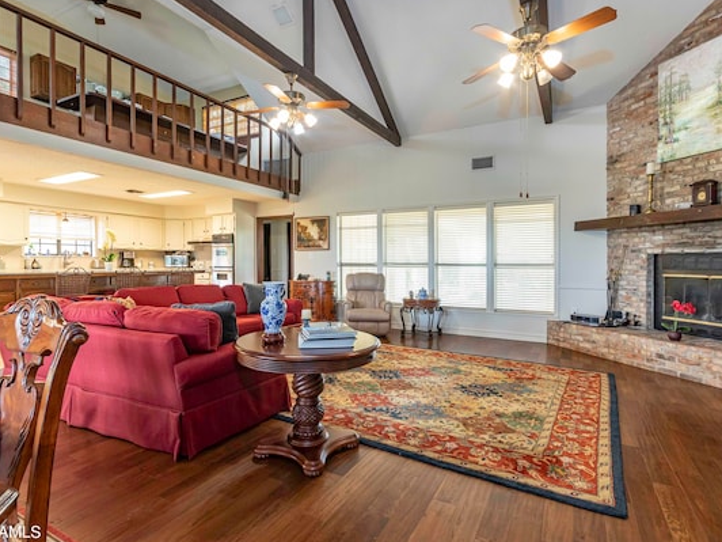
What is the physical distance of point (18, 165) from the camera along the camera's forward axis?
16.4 ft

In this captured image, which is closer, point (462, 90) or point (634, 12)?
point (634, 12)

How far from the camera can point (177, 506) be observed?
76.4 inches

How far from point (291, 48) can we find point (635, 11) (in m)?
3.91

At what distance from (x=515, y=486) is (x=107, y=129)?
5.31m

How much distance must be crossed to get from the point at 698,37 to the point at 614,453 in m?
4.75

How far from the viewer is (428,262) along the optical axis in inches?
270

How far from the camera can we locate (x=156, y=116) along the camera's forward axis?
5.24 metres

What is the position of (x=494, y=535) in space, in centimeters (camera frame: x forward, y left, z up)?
(175, -58, -116)

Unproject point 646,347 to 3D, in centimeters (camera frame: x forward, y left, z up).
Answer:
(445, -314, -84)

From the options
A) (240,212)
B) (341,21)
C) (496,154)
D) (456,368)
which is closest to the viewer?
(456,368)

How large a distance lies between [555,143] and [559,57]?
289 centimetres

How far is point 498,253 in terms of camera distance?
20.8 feet

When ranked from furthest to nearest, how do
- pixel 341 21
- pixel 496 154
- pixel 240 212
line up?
1. pixel 240 212
2. pixel 496 154
3. pixel 341 21

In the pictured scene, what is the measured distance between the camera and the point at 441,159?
669cm

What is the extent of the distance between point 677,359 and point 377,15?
5177 mm

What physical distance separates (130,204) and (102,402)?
6831 millimetres

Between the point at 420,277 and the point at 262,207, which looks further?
the point at 262,207

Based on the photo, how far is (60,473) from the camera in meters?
2.21

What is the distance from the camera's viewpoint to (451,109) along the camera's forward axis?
20.2ft

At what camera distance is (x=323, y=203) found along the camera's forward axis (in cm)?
785

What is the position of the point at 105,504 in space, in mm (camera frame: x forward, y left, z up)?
(1941, 1254, -1143)
